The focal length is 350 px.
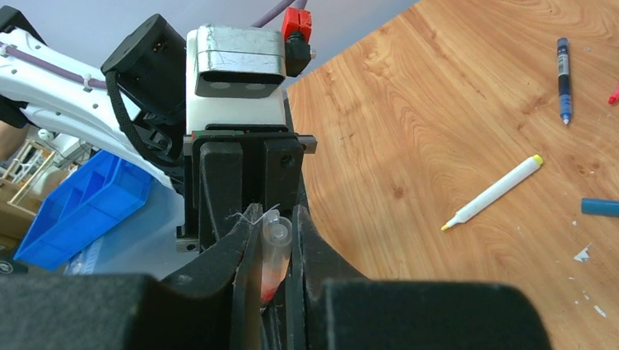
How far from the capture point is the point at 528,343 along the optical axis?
3.1 cm

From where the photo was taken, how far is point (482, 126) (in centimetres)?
38.2

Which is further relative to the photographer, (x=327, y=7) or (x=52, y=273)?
(x=52, y=273)

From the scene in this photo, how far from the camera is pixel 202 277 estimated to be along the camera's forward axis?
0.075 m

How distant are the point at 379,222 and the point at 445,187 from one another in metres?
0.078

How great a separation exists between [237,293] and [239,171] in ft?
0.381

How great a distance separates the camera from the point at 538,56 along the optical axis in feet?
1.274

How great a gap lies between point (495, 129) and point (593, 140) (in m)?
0.081

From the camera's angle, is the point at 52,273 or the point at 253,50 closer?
the point at 253,50

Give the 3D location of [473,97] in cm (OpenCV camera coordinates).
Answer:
(18.6, -8.8, 40.8)

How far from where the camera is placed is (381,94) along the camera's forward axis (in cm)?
49.7

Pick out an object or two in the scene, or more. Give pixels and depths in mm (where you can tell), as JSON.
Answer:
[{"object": "blue-black pen", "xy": [562, 67], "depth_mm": 357}, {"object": "white pen", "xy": [493, 192], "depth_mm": 330}, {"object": "clear cap", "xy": [276, 240]}, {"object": "blue cap", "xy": [607, 207], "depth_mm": 278}]

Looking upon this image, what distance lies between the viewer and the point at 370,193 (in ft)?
1.377

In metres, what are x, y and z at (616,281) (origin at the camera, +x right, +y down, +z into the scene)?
(0.215, 0.075, 0.258)

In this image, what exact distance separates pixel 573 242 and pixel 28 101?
53.4 centimetres

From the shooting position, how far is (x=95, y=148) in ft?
3.973

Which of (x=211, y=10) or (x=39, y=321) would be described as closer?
(x=39, y=321)

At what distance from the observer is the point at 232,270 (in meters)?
0.081
